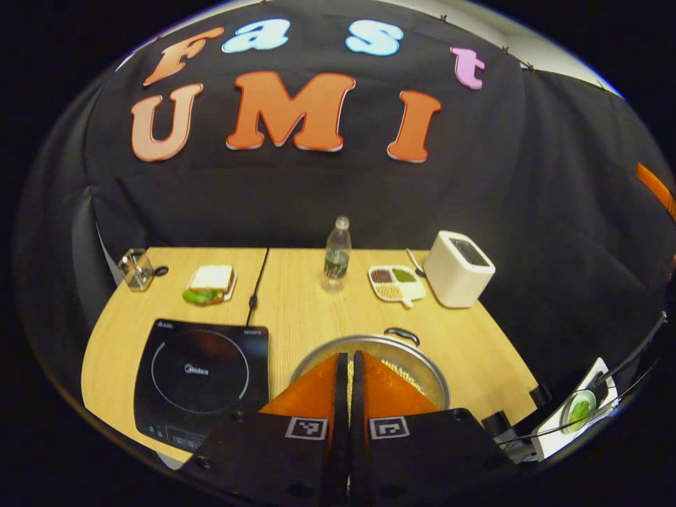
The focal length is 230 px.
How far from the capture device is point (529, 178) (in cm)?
52.9

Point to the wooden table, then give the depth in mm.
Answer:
(308, 303), 497 mm

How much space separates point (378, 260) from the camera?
2.313ft

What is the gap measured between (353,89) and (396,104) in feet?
0.420

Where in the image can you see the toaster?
(458,269)

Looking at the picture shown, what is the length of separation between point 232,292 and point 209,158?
0.428 m

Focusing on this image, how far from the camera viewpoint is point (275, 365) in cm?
34.0

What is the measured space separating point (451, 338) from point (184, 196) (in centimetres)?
87.1

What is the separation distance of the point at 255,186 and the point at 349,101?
38.1cm

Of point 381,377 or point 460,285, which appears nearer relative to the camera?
point 381,377

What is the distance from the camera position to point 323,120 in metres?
0.498

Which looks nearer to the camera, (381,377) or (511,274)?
(381,377)

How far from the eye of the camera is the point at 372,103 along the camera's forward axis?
0.473 metres

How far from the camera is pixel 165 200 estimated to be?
1.819ft

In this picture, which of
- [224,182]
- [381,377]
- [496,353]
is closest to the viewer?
[381,377]

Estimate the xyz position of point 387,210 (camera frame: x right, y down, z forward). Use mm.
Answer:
(156, -153, 679)

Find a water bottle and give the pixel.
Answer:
(338,255)

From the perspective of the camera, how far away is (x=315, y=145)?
53.9 cm

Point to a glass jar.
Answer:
[136,269]

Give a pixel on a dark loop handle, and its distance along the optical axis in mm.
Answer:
(402, 333), 421 mm

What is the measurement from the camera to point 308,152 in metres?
0.552

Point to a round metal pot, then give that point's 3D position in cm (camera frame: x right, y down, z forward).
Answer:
(419, 358), at (13.9, 20.6, 32.8)

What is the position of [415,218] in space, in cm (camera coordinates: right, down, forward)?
(25.6, -13.2, 70.1)
